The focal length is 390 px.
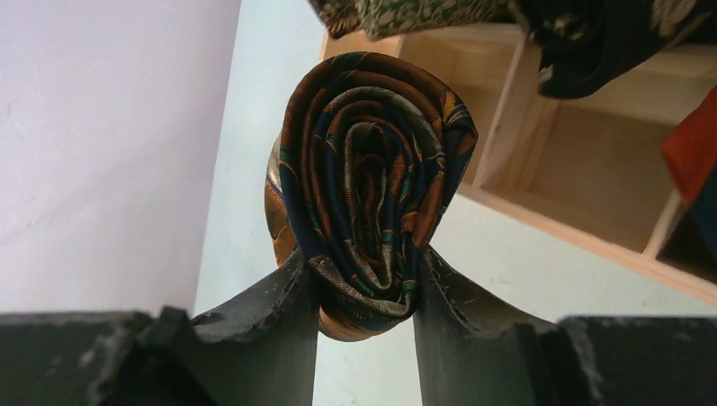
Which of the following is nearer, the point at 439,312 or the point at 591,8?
the point at 439,312

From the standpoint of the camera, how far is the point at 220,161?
1.788 feet

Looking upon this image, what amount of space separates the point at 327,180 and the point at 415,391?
0.722 feet

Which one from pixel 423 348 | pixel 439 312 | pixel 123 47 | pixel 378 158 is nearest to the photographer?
pixel 439 312

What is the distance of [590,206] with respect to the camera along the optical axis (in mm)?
189

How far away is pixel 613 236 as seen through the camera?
0.152 m

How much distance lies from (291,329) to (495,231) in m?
0.179

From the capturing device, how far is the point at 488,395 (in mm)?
56

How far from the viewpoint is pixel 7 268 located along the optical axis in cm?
52.0

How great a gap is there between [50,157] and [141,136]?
0.109 meters

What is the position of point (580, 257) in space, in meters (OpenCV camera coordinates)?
(0.116, 0.028, 0.198)

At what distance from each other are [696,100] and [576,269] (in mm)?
93

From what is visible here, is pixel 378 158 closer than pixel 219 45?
Yes

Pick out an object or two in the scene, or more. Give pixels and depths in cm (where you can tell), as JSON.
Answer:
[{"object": "wooden box", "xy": [569, 175], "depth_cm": 19.6}, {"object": "rolled tie", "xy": [364, 172]}]

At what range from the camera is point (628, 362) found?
0.102 feet

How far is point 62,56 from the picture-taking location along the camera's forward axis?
0.475m

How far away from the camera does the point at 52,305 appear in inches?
22.40

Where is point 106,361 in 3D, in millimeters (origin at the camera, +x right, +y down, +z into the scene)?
(-21, 13, 33)
